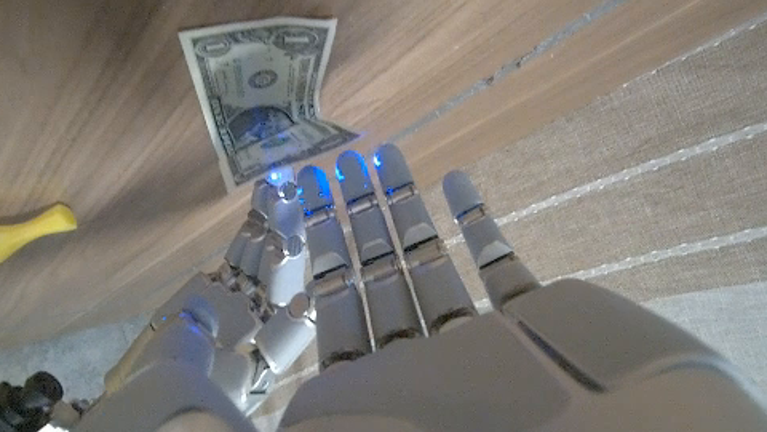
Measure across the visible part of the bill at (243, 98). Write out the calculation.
Real size ≈ 6.7 cm
Edges: (201, 111), (323, 74)
Size in pixels = √((323 - 201)² + (111 - 74)²) = 127 px
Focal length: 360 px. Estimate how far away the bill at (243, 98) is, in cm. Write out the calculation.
Distance = focal length × real size / size in pixels = 360 × 6.7 / 127 = 19.0 cm
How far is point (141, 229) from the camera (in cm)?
31.6
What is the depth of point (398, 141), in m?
0.340
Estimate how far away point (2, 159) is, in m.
0.168
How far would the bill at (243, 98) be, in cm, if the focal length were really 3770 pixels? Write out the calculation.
Distance = focal length × real size / size in pixels = 3770 × 6.7 / 127 = 198.9 cm
